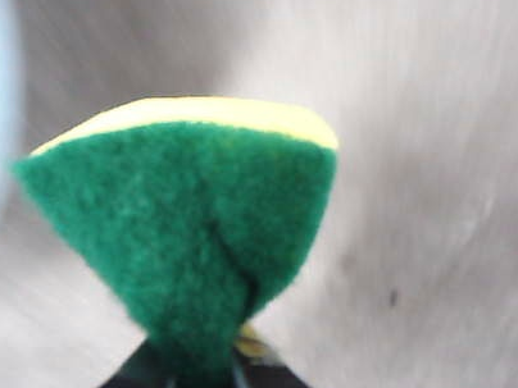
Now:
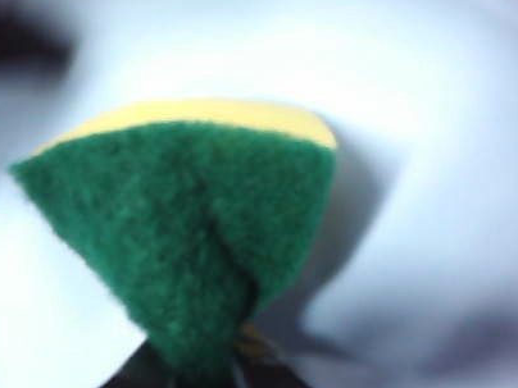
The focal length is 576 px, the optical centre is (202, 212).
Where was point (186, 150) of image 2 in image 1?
moved
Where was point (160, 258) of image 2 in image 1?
moved
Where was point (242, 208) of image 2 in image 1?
moved
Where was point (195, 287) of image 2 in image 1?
moved
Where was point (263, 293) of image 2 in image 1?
on the gripper
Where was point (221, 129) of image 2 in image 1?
moved
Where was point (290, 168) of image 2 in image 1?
moved
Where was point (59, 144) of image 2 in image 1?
moved
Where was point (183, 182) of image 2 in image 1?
moved
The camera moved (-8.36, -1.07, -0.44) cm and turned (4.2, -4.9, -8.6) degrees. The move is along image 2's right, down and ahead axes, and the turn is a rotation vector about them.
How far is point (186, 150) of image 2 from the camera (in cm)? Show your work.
In image 1: it moved, so can't triangulate
Depth ≈ 10.6 cm
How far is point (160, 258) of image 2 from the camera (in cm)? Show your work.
In image 1: it moved, so can't triangulate
Depth ≈ 10.4 cm
